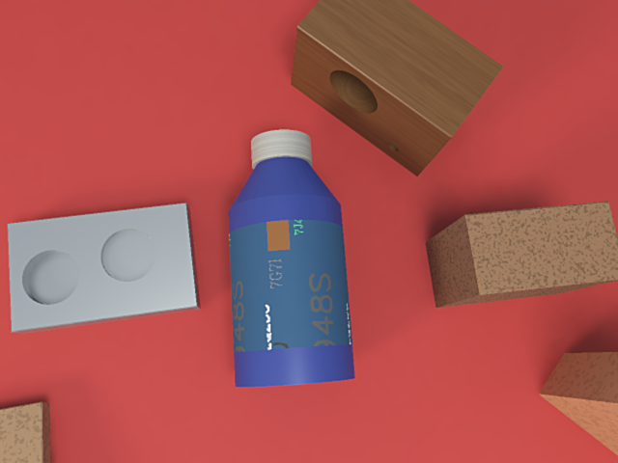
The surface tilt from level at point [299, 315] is 4°.
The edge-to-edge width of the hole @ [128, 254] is 2.7 centimeters.
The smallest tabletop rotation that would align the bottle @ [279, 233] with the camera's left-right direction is 86°.
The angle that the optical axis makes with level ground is 76°.
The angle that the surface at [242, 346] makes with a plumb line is 32°.
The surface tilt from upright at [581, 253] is 90°.
